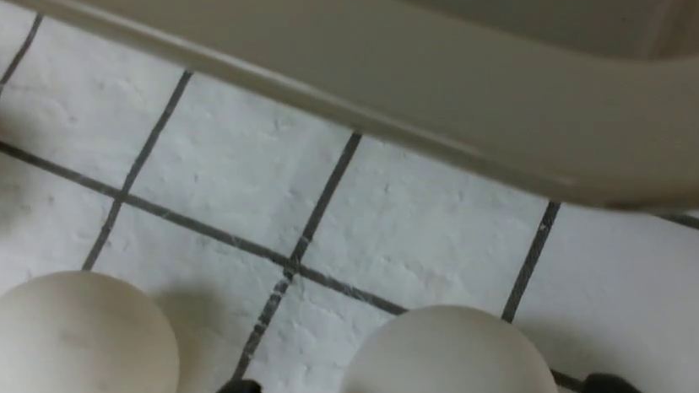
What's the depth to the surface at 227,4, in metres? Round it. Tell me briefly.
Seen from the camera, the surface at 227,4 lies at a depth of 0.09m.
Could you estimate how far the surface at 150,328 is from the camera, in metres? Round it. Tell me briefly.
From where the picture was taken, the surface at 150,328 is about 0.15m away.
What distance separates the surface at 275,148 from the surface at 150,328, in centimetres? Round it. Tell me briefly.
The straight-line distance between the surface at 275,148 and the surface at 150,328 is 5cm.
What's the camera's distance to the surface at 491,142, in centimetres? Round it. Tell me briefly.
The camera is separated from the surface at 491,142 by 7cm.
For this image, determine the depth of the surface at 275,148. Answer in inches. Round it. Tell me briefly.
From the lens, the surface at 275,148 is about 7in away.
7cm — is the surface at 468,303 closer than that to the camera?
No
